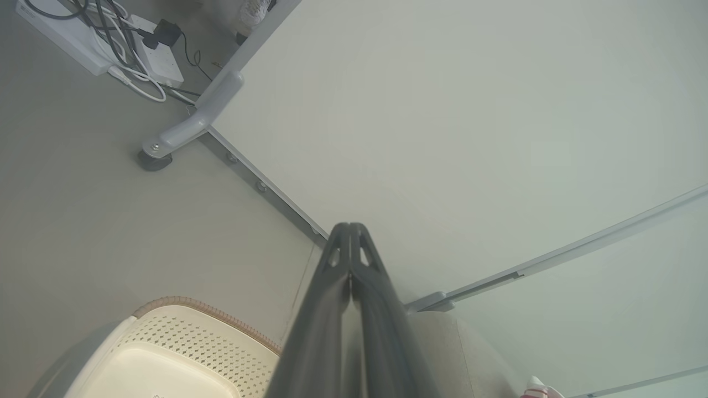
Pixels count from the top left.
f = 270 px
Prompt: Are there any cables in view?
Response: Yes, there are black and white cables on the floor.

Prompt: Where along the depth axis is the basket near <182, 342>, counting from the camera? In m, please. Tell me briefly.
Response: Looks like 0.376 m.

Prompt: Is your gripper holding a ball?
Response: No, there is no ball in your gripper.

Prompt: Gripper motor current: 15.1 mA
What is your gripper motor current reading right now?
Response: 15.1 mA

Prompt: which one is more distant the spot at <511, 303> or the spot at <221, 25>
Answer in a sentence.
Response: The spot at <221, 25> is farther.

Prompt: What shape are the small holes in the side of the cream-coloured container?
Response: Round

